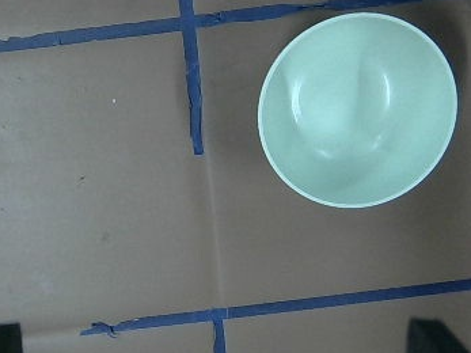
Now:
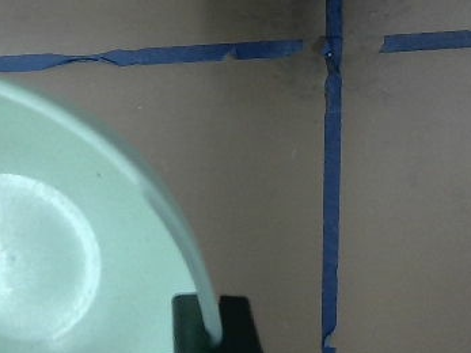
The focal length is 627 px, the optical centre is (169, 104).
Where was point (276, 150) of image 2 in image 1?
[465, 72]
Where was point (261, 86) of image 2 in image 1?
[453, 20]
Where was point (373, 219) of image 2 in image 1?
out of view
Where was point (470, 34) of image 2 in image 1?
out of view
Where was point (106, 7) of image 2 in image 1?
out of view
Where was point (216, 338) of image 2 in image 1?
on the gripper
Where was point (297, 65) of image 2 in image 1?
out of view
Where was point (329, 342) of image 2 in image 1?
out of view
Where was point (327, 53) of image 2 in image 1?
out of view
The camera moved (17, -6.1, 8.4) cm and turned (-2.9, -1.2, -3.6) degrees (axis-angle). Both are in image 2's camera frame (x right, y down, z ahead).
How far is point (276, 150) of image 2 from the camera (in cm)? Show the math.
Match in image 1: (465, 72)
Lens distortion: small
Corrected for the turn = (465, 72) rotated by (2.9, 1.2, 3.6) degrees = (485, 59)
Shift in x = 485 - 276 = 209 px
Pixels from centre = 485 - 169 = 316 px
Depth = (focal length * move right - pixels from centre * move ahead) / shift = (627 * 17 - 316 * 8.4) / 209 = (10659 - 2654.4) / 209 = 8004.6 / 209 = 38.3 cm
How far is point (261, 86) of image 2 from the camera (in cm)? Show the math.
Match in image 1: (453, 20)
Lens distortion: small
Corrected for the turn = (453, 20) rotated by (2.9, 1.2, 3.6) degrees = (477, 5)
Shift in x = 477 - 261 = 216 px
Pixels from centre = 477 - 169 = 308 px
Depth = (focal length * move right - pixels from centre * move ahead) / shift = (627 * 17 - 308 * 8.4) / 216 = (10659 - 2587.2) / 216 = 8071.8 / 216 = 37.4 cm
